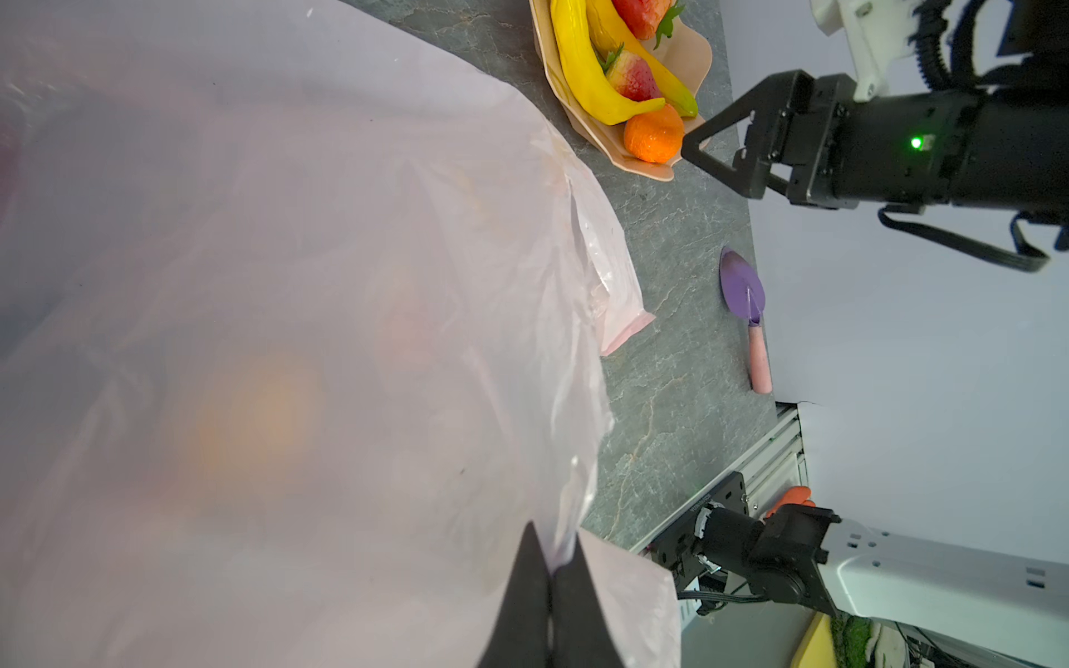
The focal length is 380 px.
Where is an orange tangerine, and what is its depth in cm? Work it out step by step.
Position in the image: (653, 133)
Endpoints: (625, 148), (683, 127)
Span in pixels = sqrt((683 - 625)^2 + (148 - 127)^2) = 62 px
True span ≈ 5.6 cm
Depth = focal length * true span / span in pixels = 380 * 5.6 / 62 = 34.3 cm
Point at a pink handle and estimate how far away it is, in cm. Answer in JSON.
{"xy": [760, 361], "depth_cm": 57.3}
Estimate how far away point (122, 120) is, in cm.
20.1
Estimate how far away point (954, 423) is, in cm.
51.7
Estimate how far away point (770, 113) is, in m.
0.221
